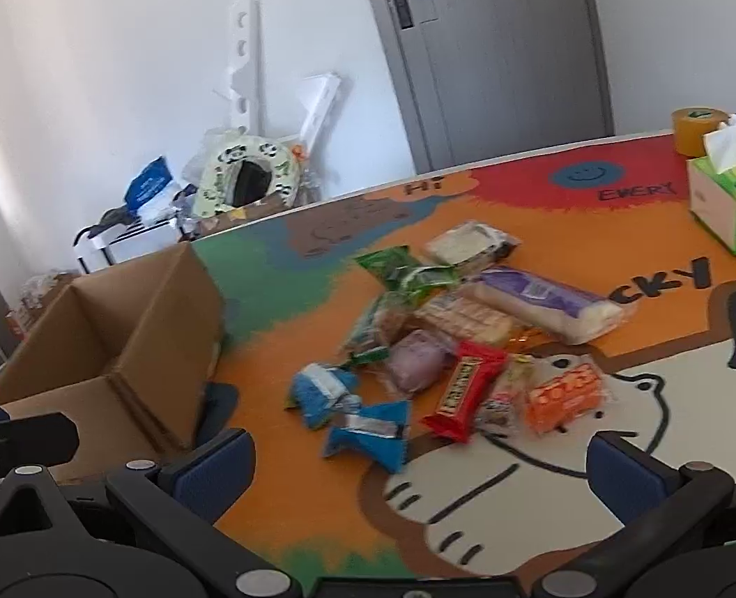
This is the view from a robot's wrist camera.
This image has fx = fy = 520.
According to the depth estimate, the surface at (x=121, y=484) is 8.1 centimetres from the camera.
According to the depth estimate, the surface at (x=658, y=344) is 30.9 centimetres from the camera.
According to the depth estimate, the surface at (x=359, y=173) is 210.4 centimetres from the camera.
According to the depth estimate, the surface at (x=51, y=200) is 225.4 centimetres from the camera.
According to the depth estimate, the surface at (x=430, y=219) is 58.4 centimetres from the camera.
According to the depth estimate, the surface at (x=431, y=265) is 46.5 centimetres from the camera.
